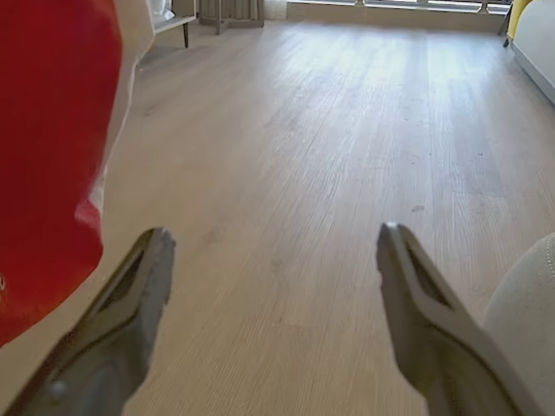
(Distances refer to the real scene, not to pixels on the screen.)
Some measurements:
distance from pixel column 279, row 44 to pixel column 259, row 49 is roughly 0.19 m
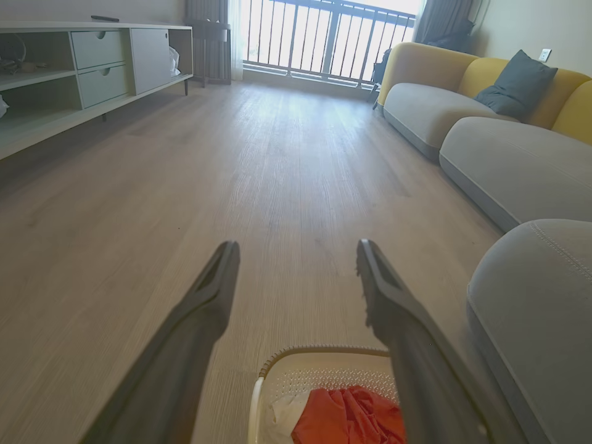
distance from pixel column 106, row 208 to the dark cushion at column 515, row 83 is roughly 2.09 m
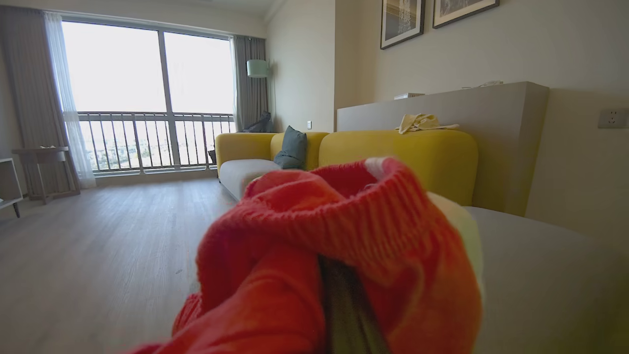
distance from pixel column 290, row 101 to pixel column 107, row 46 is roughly 2.26 m
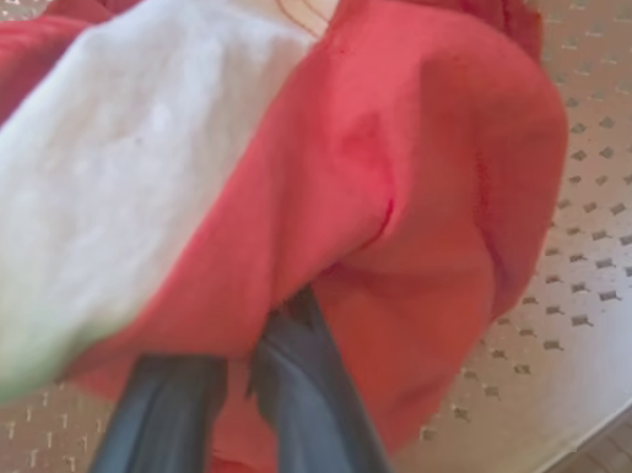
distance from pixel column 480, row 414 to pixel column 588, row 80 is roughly 0.13 m
